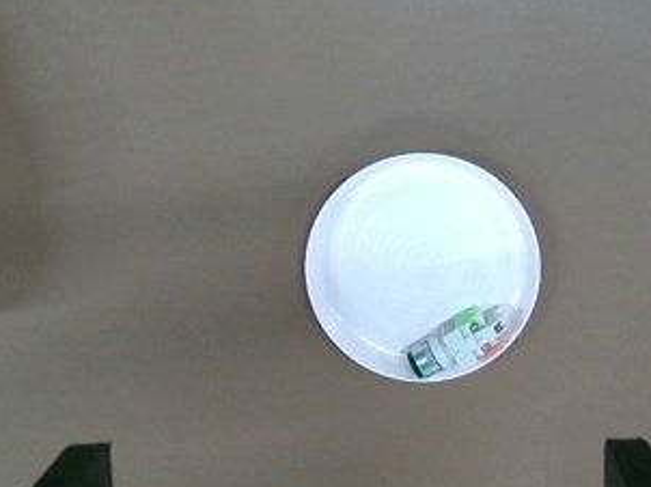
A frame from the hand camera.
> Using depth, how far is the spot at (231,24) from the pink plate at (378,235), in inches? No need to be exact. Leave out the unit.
8
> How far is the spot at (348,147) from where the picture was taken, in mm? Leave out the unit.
659
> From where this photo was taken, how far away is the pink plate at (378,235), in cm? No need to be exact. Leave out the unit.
67
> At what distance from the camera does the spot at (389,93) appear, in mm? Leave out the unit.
646
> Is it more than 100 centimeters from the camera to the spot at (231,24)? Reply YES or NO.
NO.
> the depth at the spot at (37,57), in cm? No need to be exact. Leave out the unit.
67
